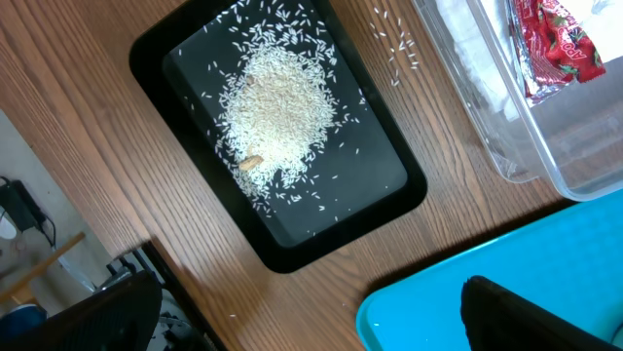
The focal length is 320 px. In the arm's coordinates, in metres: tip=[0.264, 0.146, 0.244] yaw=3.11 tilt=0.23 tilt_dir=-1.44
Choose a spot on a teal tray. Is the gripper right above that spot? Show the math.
Teal tray: at (555, 261)
Spot straight below the gripper: (321, 155)
Gap right in the image ≈ 0.265 m
Gap up in the image ≈ -0.117 m
Image right, in the arm's axes = (cos(yaw), sin(yaw)) = (cos(3.11), sin(3.11)) = (-1.000, 0.032)
Image up, in the arm's axes = (-sin(yaw), cos(yaw)) = (-0.032, -1.000)
Move = gap right × image right + gap up × image up = 0.265 × (-1.000, 0.032) + (-0.117) × (-0.032, -1.000) = (-0.261, 0.125) m
Goal = tip + move = (0.264, 0.146) + (-0.261, 0.125) = (0.003, 0.271) m
Length of the move = √((-0.261)² + 0.125²) = 0.289 m
Lined up (within 0.02 m)? 0.289 ≥ 0.02, so no
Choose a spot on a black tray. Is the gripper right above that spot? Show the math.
Black tray: at (377, 190)
Spot straight below the gripper: (321, 155)
Gap right in the image ≈ 0.061 m
Gap up in the image ≈ -0.038 m
Image right, in the arm's axes = (cos(yaw), sin(yaw)) = (cos(3.11), sin(3.11)) = (-1.000, 0.032)
Image up, in the arm's axes = (-sin(yaw), cos(yaw)) = (-0.032, -1.000)
Move = gap right × image right + gap up × image up = 0.061 × (-1.000, 0.032) + (-0.038) × (-0.032, -1.000) = (-0.060, 0.040) m
Goal = tip + move = (0.264, 0.146) + (-0.060, 0.040) = (0.204, 0.186) m
Length of the move = √((-0.060)² + 0.040²) = 0.072 m
Lined up (within 0.02 m)? 0.072 ≥ 0.02, so no
